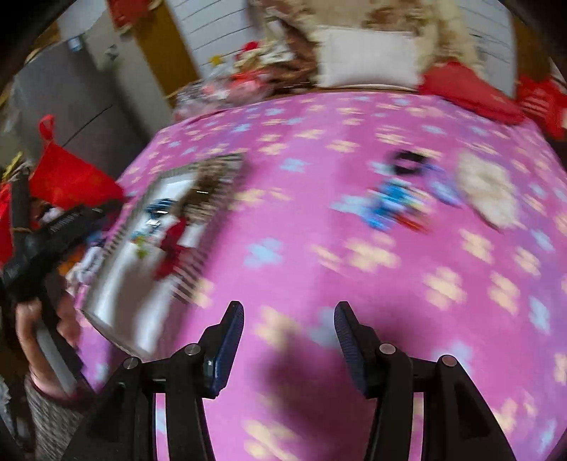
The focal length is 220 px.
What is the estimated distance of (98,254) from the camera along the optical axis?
330mm

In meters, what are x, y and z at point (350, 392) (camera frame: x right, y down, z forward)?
(0.053, 0.114, 0.144)

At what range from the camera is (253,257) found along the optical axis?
24.5 cm

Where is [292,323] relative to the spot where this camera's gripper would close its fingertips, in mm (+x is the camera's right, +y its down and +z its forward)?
(6, 29, 62)

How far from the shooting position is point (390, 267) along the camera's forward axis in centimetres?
19.7

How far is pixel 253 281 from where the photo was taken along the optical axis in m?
0.228

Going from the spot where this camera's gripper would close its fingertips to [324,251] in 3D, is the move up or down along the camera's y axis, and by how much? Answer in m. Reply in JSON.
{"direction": "up", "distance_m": 0.037}

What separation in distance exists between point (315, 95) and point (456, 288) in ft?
2.055

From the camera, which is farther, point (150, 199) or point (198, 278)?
point (150, 199)

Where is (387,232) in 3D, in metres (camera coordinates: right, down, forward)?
(0.111, -0.021, 0.219)

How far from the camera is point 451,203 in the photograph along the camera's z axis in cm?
21.5

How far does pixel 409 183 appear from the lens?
0.248m

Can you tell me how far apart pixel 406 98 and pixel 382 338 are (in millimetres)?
607

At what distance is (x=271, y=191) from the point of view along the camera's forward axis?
0.997 ft

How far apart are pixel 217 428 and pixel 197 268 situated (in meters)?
0.175

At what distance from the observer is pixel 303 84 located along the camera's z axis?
67.6cm

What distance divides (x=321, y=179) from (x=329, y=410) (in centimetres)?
27.6

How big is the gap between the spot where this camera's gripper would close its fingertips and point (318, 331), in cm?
6.8

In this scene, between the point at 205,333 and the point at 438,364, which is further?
the point at 205,333

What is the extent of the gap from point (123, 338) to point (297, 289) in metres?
0.249

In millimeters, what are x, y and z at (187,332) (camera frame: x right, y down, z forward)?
(-108, 88, 212)

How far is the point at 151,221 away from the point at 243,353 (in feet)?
1.008

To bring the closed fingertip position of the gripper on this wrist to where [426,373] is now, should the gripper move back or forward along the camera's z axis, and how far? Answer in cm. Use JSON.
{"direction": "back", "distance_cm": 6.8}

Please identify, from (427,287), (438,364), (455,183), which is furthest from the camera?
(455,183)

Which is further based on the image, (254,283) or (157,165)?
(157,165)

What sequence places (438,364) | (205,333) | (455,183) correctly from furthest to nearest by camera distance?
(455,183) > (205,333) > (438,364)

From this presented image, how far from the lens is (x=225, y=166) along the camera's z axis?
1.120 feet
